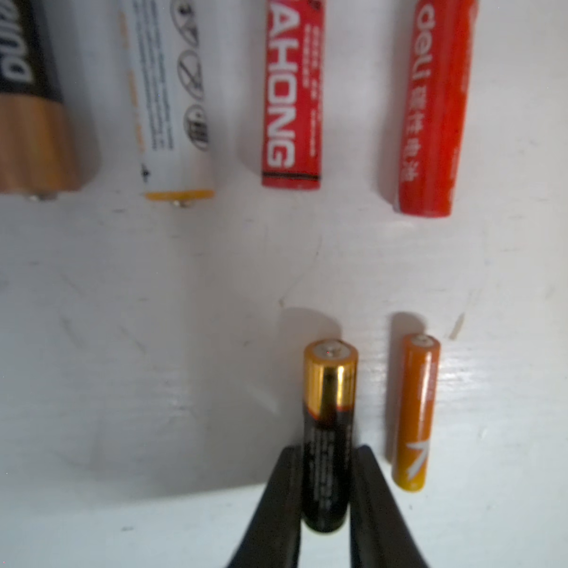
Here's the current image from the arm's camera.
Question: what correction lines the end effector up with the black-and-copper battery at <331, 358>? horizontal and vertical
(Unit: millimetres) Answer in a sentence.
Answer: The move is 0mm right and 36mm up.

Question: Distance and direction, both horizontal and vertical, from the gripper's aim to the skinny orange battery at <419, 346>? (Unit: millimetres) Answer in a sentence.
Answer: You'd go 24mm right and 35mm up.

Question: How far is it, along the gripper's heading, from the fingertips to the skinny orange battery at <419, 346>? (Unit: millimetres) Tell me briefly.
Answer: 5mm forward.

